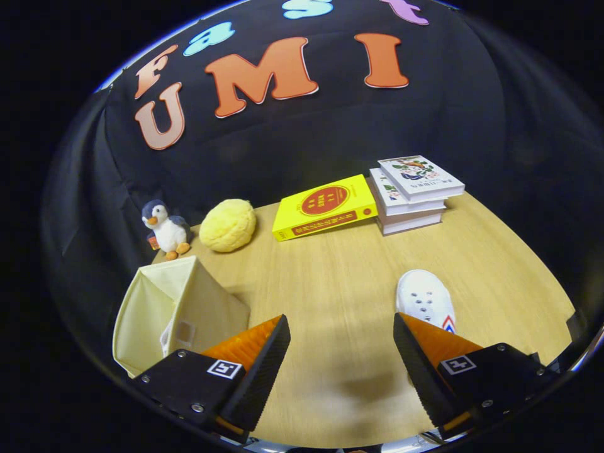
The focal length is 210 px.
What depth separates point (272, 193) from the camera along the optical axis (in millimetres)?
799

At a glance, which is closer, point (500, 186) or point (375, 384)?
point (375, 384)

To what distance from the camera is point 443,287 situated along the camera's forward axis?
0.25m

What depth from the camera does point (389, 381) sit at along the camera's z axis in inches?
7.18

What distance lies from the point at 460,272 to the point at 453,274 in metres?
0.01

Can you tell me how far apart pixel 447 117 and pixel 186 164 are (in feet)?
3.40

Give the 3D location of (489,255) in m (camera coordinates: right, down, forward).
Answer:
(0.376, 0.066, 0.288)

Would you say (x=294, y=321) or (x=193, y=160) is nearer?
(x=294, y=321)

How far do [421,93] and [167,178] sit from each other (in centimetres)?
109.8

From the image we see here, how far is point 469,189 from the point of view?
2.146 feet

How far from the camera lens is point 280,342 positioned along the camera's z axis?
0.12 metres

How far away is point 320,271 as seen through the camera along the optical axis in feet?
1.34

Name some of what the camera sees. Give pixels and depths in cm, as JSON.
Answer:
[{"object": "small plush penguin", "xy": [165, 229], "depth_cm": 59.3}, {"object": "yellow book", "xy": [324, 206], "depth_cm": 50.3}, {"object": "yellow fluffy ball", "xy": [228, 224], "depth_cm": 49.7}, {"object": "cream fabric box", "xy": [181, 308], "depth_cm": 20.7}, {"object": "white shoe", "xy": [425, 301], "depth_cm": 23.2}, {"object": "pale wooden tabletop", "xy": [338, 277], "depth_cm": 38.3}]

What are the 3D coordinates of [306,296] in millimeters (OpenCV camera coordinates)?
(4, 148, 367)

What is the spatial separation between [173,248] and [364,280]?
2.072 ft

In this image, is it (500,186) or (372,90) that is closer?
(372,90)

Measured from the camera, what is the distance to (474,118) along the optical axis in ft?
1.53

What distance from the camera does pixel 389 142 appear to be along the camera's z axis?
0.62 metres
